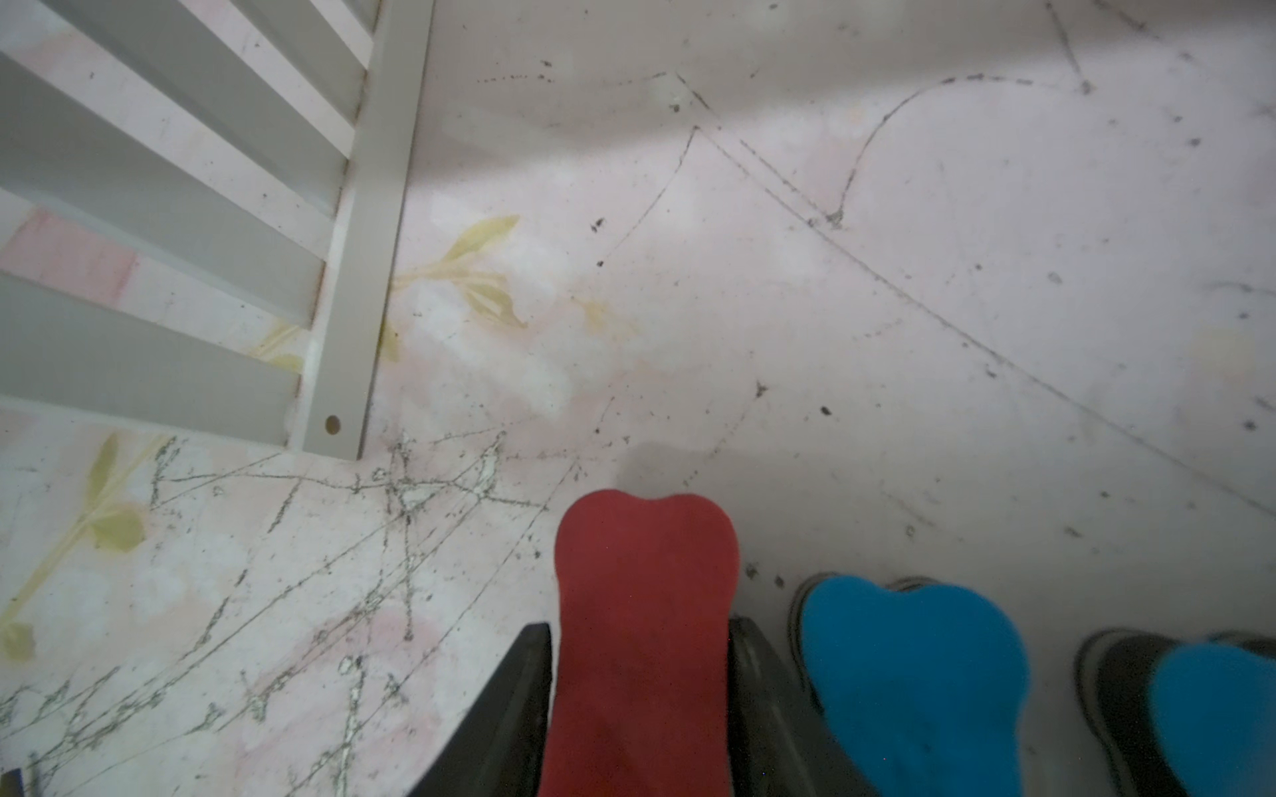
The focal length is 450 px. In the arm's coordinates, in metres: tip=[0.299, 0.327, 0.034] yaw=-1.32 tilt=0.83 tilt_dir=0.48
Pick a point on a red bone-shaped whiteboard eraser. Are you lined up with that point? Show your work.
Red bone-shaped whiteboard eraser: at (644, 552)
Where the gripper would land, going straight down: (634, 644)
Error right in the image ≈ 0.003 m
Error up in the image ≈ 0.018 m
Image right, in the arm's axes = (cos(yaw), sin(yaw)) = (cos(-1.32), sin(-1.32)) = (0.248, -0.969)
Image up, in the arm's axes = (-sin(yaw), cos(yaw)) = (0.969, 0.248)
Move = error right × image right + error up × image up = 0.003 × (0.248, -0.969) + 0.018 × (0.969, 0.248) = (0.018, 0.002) m
Goal = tip + move = (0.299, 0.327) + (0.018, 0.002) = (0.317, 0.329) m
Length of the move = √(0.018² + 0.002²) = 0.018 m
Lined up (within 0.02 m)? 0.018 < 0.02, so yes
